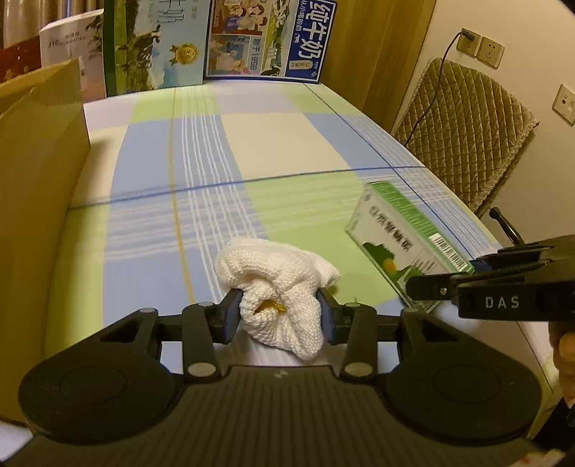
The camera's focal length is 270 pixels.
From the white knitted cloth at column 279, row 287 to the checked tablecloth at column 288, row 144 it is 270 millimetres.
The distance from the point at column 79, row 75 to the point at column 321, row 22 is 514 millimetres.
Seen from the camera, the checked tablecloth at column 288, row 144 lies at a depth of 358 millimetres.
Looking through the camera, the white knitted cloth at column 279, row 287 is about 130 millimetres away.
The distance of the point at column 378, row 113 from the point at column 234, row 203 is about 866 millimetres.
By my estimate, the point at column 285, row 8 is 434 millimetres from the camera.
Along the camera's viewing axis, the point at column 321, row 22 is 476 millimetres out.
